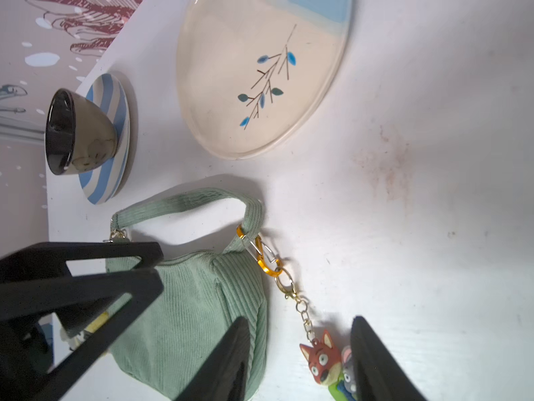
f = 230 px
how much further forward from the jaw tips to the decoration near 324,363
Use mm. The decoration near 324,363: 31mm.
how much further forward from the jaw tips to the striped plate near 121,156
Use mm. The striped plate near 121,156: 271mm.
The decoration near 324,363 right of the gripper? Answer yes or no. yes
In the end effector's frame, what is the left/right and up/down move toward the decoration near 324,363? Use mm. It's 17mm right and 79mm down in the gripper's frame.
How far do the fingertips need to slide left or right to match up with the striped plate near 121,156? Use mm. Looks like 274mm left.
